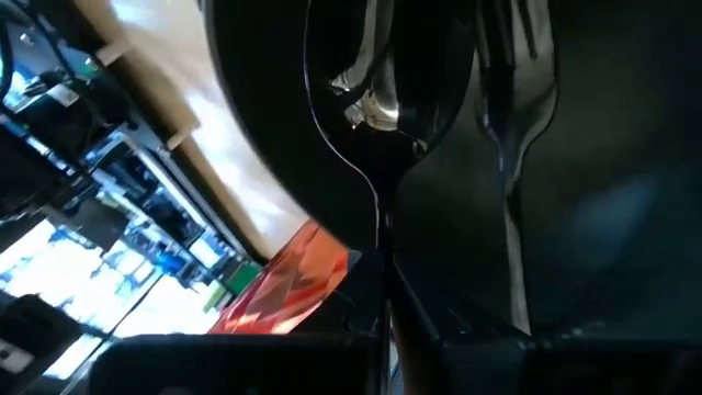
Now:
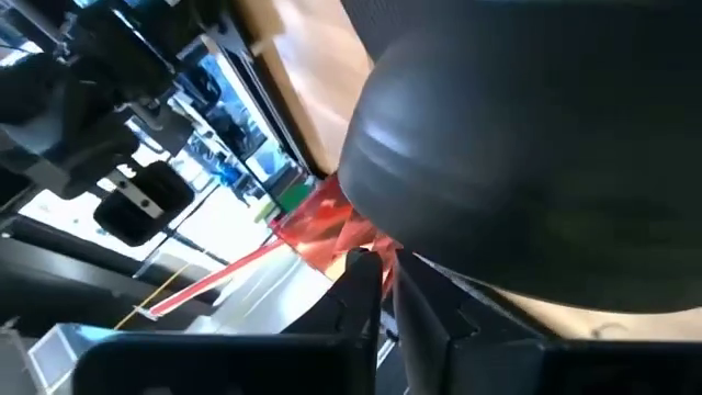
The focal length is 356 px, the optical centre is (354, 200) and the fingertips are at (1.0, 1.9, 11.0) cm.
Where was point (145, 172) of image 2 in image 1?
[13, 305]
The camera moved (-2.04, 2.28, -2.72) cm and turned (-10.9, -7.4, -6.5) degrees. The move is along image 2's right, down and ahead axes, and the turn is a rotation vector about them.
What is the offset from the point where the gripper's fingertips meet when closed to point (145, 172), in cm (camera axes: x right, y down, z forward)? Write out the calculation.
Match in image 1: (13, 305)
Lens distortion: small
Without the rotation = (13, 305) rotated by (10.9, 7.4, 6.5) degrees = (94, 196)
Disparity in x = 94 − 145 = -51 px
Pixels from centre = 94 − 354 = -260 px
Depth = (focal length × move right − pixels from centre × move ahead) / disparity = (356 × (-2.04) − (-260) × (-2.72)) / (-51) = (-726.24 − 707.2) / (-51) = -1433.44 / (-51) = 28.1 cm
Right of the camera ≈ -16.7 cm
Down from the camera ≈ -2.2 cm
From the fingertips = (right, down, depth) − fingertips = (-16.7, -2.2, 28.1) − (1.0, 1.9, 11.0) = (-17.7, -4.1, 17.1) cm
Would closing now pinch that exact spot? no
